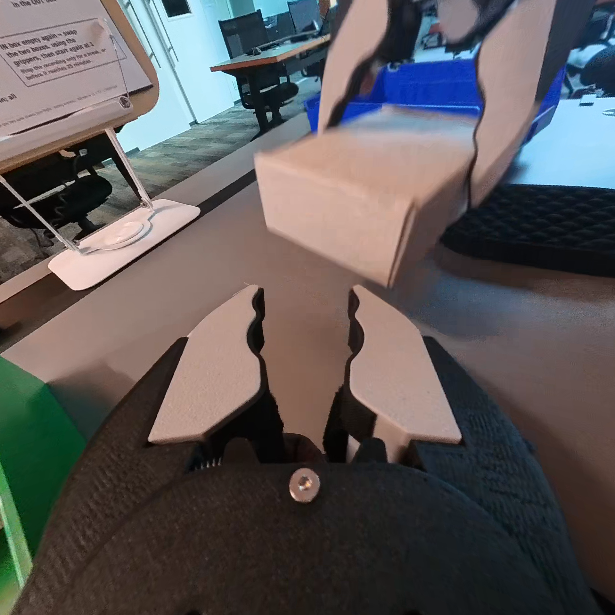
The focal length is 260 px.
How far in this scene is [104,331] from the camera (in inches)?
11.64

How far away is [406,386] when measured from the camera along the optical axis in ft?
0.24

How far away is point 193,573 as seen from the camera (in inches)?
1.55

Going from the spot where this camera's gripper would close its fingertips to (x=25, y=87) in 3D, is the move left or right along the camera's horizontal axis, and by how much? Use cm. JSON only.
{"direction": "left", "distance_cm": 31.7}

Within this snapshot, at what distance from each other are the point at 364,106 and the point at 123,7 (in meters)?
5.02

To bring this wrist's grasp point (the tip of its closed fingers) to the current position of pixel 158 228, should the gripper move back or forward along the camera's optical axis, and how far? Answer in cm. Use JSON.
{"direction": "forward", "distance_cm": 29.4}

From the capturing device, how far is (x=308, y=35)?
2.14m

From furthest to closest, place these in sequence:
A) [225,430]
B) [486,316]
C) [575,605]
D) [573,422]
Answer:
[486,316] → [573,422] → [225,430] → [575,605]

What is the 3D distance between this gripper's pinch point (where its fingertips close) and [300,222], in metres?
0.05

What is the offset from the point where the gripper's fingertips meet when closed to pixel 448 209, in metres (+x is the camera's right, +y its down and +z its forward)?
(0.088, -0.051, 0.016)

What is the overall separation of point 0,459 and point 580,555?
10.28 inches

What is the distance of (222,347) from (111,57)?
476 millimetres

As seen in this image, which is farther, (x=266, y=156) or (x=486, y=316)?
(x=486, y=316)

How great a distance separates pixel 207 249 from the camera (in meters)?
0.37

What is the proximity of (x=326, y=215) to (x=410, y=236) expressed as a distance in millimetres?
49

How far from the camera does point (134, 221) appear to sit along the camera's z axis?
465mm

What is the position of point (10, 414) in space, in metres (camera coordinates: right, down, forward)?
(-0.165, 0.059, 0.143)

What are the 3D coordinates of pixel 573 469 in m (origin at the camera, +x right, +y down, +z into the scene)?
(0.149, 0.091, 0.144)

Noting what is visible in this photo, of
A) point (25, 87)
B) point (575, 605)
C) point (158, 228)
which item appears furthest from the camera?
point (158, 228)

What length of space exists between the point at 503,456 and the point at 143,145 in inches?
205.53

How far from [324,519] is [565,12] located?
20.4 centimetres

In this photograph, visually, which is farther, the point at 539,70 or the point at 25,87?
the point at 25,87

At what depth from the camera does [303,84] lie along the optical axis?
4.17 m

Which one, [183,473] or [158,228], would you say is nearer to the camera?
[183,473]

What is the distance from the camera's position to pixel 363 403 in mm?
69

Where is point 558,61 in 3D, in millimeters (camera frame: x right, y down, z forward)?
(113, -111, 116)

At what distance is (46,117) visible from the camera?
30.5 cm
